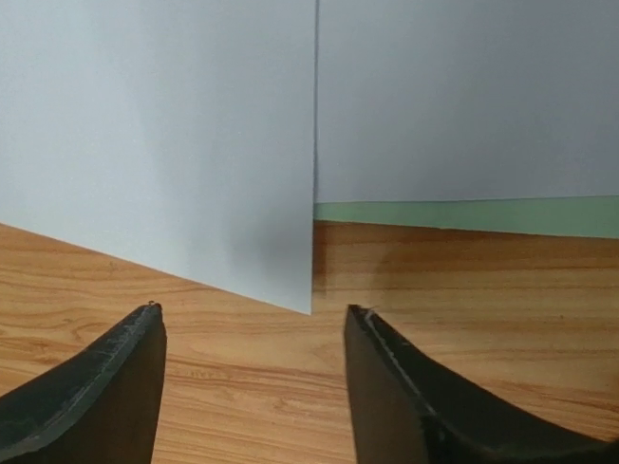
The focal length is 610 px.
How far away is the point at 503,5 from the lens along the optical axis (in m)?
0.113

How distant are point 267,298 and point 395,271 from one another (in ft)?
0.131

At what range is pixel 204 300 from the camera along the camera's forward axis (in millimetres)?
183

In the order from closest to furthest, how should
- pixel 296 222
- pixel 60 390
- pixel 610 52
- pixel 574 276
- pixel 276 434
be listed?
pixel 60 390 < pixel 610 52 < pixel 574 276 < pixel 296 222 < pixel 276 434

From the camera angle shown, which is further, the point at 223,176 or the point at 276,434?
the point at 276,434

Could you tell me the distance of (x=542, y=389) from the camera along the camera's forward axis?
0.149 meters

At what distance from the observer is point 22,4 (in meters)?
0.156

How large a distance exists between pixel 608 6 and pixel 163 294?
0.454ft

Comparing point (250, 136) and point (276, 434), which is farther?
point (276, 434)

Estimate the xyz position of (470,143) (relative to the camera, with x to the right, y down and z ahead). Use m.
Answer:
(0.032, -0.018, 0.127)

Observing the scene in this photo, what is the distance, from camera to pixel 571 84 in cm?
11.5

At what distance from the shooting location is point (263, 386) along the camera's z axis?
0.190m

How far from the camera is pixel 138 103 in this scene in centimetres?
15.7

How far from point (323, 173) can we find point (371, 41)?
33 mm

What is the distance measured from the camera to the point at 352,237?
15.1cm

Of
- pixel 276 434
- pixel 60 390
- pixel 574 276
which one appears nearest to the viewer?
pixel 60 390

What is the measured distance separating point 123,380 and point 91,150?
92 mm

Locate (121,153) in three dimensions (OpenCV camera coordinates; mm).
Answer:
(-53, -22, 168)

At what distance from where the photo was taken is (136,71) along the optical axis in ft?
0.499

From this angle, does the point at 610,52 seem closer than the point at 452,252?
Yes

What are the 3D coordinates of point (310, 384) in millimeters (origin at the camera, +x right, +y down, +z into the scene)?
(0, 45, 181)

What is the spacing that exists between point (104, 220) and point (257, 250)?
0.175ft
